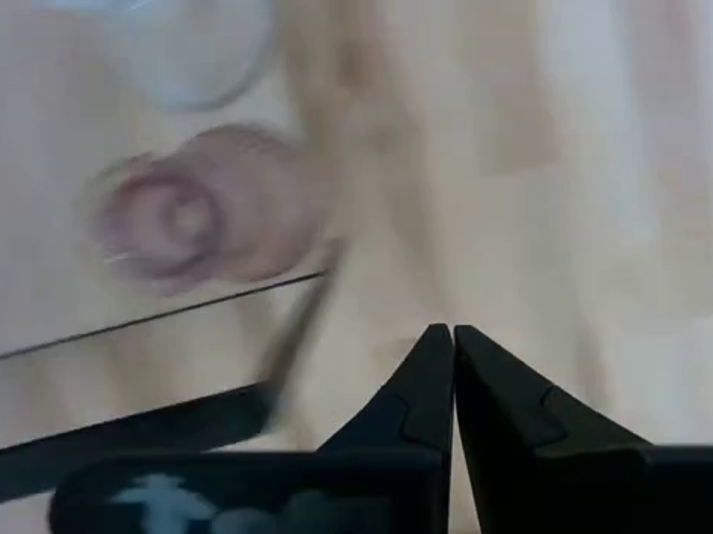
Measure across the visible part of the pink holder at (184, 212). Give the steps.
Actual span: about 11.0 cm
Opposite edges: (105, 254), (308, 178)
Apparent span = sqrt((308 - 105)^2 + (254 - 178)^2) = 217 px
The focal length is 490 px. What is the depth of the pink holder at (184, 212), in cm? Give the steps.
Distance = focal length * actual span / apparent span = 490 * 11.0 / 217 = 24.8 cm
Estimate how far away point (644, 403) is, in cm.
30.2
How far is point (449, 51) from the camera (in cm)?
25.8
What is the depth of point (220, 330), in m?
0.278
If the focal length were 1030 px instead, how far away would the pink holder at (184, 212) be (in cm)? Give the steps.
Distance = focal length * actual span / apparent span = 1030 * 11.0 / 217 = 52.2 cm
